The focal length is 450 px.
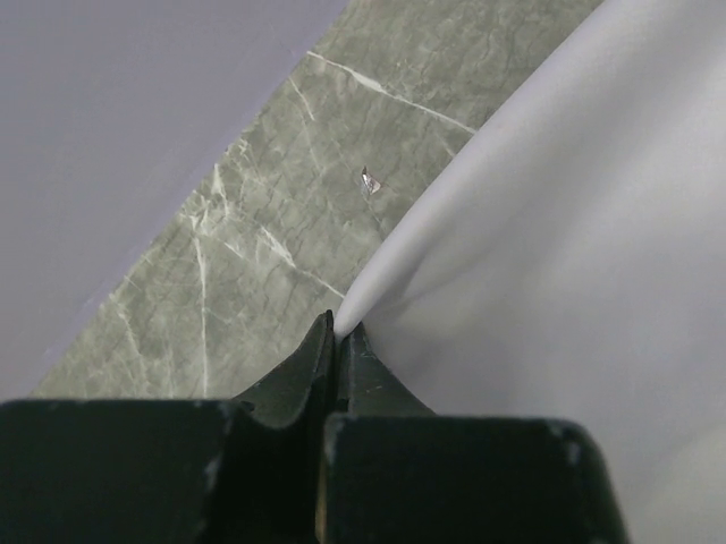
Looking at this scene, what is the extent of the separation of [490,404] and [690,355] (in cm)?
7.5

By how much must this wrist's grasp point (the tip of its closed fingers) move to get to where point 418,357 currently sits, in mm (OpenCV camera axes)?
(29, 16, 32)

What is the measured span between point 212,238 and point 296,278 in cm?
6.3

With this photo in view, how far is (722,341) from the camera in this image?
0.517 ft

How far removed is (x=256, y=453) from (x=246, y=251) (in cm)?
20.9

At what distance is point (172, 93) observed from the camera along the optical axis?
22.4 cm

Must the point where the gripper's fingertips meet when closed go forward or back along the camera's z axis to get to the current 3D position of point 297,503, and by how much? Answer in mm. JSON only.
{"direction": "back", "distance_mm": 87}

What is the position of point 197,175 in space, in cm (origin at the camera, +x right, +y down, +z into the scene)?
(-9.8, -6.0, 26.6)

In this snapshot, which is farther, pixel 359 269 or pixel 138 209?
pixel 138 209

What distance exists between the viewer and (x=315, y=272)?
225 mm

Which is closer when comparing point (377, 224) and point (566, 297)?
point (566, 297)

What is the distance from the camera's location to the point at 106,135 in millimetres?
216

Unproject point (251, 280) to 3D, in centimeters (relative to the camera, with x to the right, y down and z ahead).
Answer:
(-5.9, 0.3, 24.0)

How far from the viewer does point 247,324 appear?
0.773 ft

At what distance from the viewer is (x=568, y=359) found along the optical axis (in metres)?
0.178

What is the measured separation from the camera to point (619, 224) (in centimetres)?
17.5

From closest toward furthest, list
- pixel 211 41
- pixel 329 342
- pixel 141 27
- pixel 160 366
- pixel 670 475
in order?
1. pixel 329 342
2. pixel 670 475
3. pixel 141 27
4. pixel 211 41
5. pixel 160 366

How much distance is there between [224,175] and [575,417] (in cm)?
22.0

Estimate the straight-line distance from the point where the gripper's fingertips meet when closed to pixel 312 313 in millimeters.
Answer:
75

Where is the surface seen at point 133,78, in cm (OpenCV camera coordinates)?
(-10.7, -9.2, 20.7)

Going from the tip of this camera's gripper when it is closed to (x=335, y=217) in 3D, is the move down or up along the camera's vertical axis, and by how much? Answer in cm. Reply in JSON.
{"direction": "up", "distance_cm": 4.7}

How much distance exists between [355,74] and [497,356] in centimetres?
16.4

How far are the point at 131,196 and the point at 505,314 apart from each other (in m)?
0.209

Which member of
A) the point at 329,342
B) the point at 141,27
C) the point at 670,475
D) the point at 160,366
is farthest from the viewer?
the point at 160,366

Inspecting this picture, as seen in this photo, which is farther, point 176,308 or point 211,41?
point 176,308

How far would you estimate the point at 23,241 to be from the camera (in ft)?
0.740

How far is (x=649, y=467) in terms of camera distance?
0.166m
